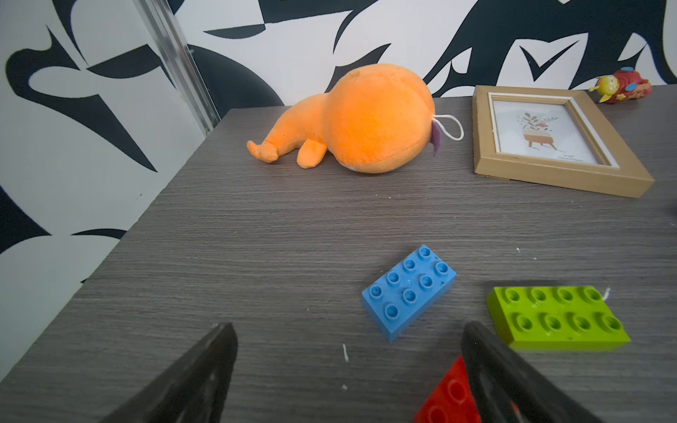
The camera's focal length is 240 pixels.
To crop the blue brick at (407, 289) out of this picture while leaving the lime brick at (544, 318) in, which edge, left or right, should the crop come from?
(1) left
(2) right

(1)

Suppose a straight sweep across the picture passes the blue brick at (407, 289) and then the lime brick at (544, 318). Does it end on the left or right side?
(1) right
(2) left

(1)

